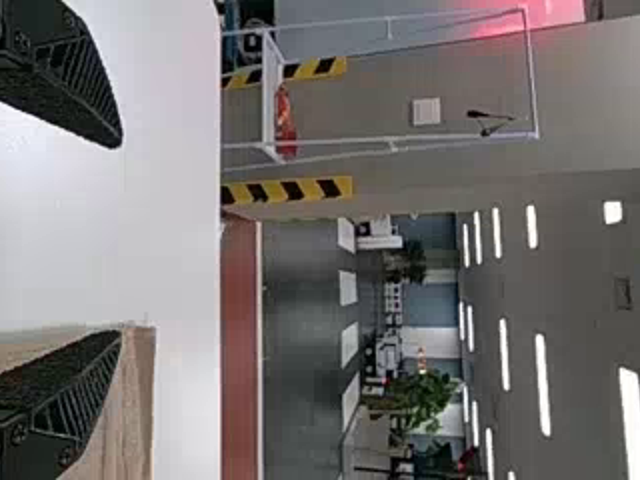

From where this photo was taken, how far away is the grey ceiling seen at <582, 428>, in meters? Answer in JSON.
{"value_m": 4.67}

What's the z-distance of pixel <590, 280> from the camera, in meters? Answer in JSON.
{"value_m": 4.31}

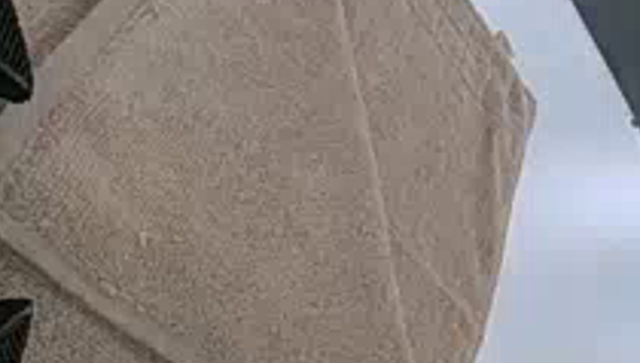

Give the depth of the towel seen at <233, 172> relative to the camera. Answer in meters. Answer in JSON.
{"value_m": 0.27}

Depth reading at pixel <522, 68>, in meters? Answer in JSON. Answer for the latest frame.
{"value_m": 0.53}

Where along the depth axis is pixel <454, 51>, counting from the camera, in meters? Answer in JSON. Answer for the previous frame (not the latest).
{"value_m": 2.11}

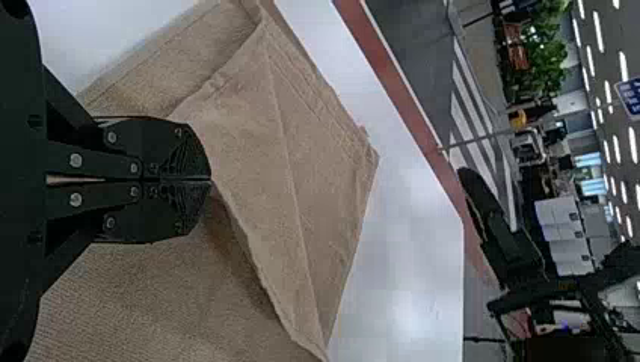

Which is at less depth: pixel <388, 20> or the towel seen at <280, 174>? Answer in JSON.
{"value": "towel seen at <280, 174>"}

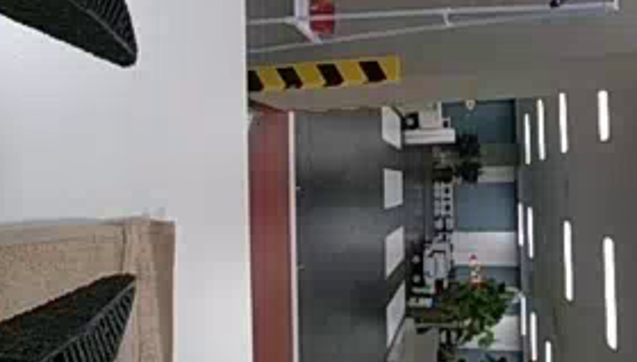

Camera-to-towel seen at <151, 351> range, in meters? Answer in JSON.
{"value_m": 0.39}

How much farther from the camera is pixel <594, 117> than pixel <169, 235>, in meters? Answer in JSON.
{"value_m": 5.89}

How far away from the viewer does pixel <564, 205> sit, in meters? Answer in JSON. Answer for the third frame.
{"value_m": 7.08}

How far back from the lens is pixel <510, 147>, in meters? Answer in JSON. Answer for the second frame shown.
{"value_m": 0.47}

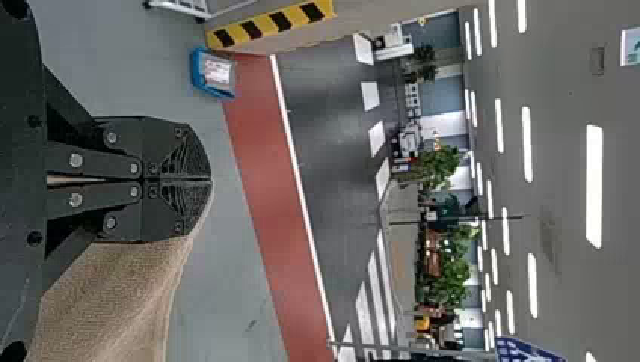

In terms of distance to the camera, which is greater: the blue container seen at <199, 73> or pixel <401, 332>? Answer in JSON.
{"value": "pixel <401, 332>"}

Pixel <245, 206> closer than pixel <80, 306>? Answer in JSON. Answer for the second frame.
{"value": false}

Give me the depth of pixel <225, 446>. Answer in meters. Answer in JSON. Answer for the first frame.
{"value_m": 2.48}

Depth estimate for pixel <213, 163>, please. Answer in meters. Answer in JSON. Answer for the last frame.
{"value_m": 1.93}

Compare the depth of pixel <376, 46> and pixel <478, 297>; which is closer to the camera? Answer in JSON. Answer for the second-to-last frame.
{"value": "pixel <376, 46>"}

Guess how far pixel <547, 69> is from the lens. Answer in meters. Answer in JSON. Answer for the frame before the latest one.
{"value_m": 2.03}

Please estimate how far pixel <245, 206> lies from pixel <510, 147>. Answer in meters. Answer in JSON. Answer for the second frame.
{"value_m": 0.26}

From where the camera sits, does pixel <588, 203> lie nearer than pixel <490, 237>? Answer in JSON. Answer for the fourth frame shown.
{"value": true}

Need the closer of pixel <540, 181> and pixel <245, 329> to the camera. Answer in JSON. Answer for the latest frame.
{"value": "pixel <245, 329>"}

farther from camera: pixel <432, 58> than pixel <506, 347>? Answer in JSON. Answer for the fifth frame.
{"value": true}

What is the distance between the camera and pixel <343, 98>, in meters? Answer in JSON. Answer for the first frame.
{"value_m": 2.19}

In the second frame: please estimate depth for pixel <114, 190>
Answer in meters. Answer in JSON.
{"value_m": 0.23}

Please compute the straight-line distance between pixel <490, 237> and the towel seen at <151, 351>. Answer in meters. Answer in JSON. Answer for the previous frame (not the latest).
{"value_m": 13.80}

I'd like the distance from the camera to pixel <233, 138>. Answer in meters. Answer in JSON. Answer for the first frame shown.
{"value_m": 2.29}

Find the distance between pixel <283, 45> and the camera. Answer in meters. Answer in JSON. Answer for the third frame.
{"value_m": 0.42}

